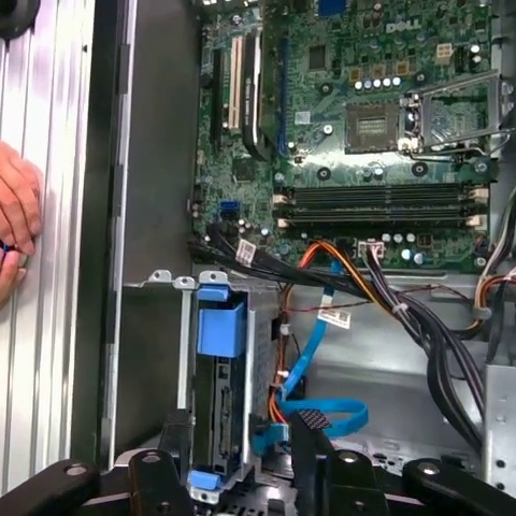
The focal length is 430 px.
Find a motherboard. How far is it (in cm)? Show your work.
Pixel: (349, 124)
Edge pixels: (199, 126), (497, 138)
Size in pixels = sqrt((497 - 199)^2 + (138 - 126)^2) = 298 px
True size ≈ 24.8 cm
Distance = focal length * true size / size in pixels = 430 * 24.8 / 298 = 35.8 cm
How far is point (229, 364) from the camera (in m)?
0.244
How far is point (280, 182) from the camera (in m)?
0.379
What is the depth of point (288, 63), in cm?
38.4
